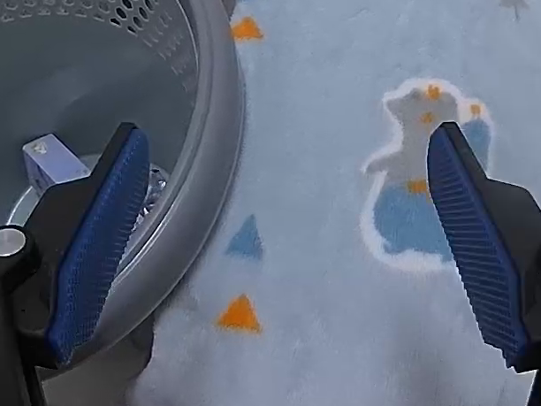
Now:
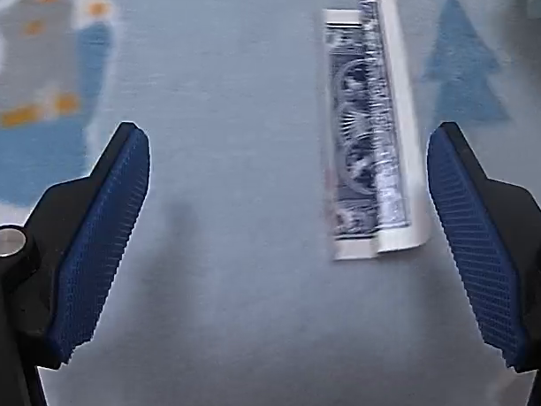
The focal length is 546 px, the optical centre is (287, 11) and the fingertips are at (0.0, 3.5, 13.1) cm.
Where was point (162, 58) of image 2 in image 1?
[523, 155]
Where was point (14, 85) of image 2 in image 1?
[414, 161]
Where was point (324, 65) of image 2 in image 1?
out of view
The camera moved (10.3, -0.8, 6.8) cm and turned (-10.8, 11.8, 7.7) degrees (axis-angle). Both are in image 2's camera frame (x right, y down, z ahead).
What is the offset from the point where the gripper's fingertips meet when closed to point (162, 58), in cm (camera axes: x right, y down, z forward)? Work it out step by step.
In image 1: (523, 155)
Lens distortion: too large to triangulate
Estimated depth ≈ 17.5 cm
Right of the camera = (x - centre x) * depth / focal length = (162 - 287) * 17.5 / 546 = -4.0 cm
Down from the camera = (y - centre y) * depth / focal length = (58 - 11) * 17.5 / 546 = 1.5 cm
From the fingertips = (right, down, depth) - fingertips = (-4.0, 1.5, 17.5) - (0.0, 3.5, 13.1) = (-4.0, -2.0, 4.4) cm
Between the fingers? no
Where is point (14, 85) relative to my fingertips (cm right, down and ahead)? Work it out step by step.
In image 1: (414, 161)
Lens distortion: too large to triangulate
Estimated depth ≈ 16.4 cm
Right of the camera ≈ -9.1 cm
Down from the camera ≈ 2.5 cm
From the fingertips = (right, down, depth) - fingertips = (-9.1, 2.5, 16.4) - (0.0, 3.5, 13.1) = (-9.1, -1.0, 3.3) cm
Between the fingers? no
